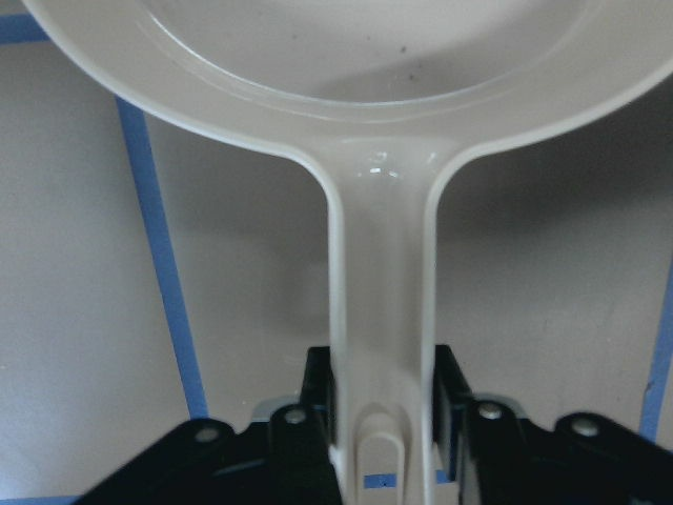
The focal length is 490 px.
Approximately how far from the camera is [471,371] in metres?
0.247

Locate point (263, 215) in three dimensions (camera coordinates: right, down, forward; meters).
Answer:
(-0.036, -0.016, 0.215)

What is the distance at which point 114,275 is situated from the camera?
22.4cm

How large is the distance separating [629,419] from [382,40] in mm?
230

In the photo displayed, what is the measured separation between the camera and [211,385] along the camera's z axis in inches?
9.70

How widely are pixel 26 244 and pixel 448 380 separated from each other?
7.62 inches

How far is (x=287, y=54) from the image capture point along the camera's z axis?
18.2 centimetres

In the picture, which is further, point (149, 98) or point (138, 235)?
point (138, 235)

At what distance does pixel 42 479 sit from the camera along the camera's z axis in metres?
0.265

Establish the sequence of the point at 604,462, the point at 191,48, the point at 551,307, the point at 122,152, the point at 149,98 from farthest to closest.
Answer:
1. the point at 551,307
2. the point at 122,152
3. the point at 191,48
4. the point at 149,98
5. the point at 604,462

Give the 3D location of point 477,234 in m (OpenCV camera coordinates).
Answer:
(0.060, -0.008, 0.221)

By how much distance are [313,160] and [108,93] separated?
10.7cm

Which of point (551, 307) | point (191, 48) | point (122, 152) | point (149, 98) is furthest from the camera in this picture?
point (551, 307)

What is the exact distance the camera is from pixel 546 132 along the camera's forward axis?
0.136 m

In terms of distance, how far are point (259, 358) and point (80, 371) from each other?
0.089 meters

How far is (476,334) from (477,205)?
6.5 centimetres

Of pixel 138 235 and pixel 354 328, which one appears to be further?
pixel 138 235

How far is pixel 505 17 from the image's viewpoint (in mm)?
178

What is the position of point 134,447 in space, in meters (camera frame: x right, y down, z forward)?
(-0.112, 0.104, 0.259)

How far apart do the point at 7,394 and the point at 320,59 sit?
0.734ft

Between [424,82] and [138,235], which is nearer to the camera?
[424,82]

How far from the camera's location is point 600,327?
0.240 m

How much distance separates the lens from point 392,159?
147 millimetres
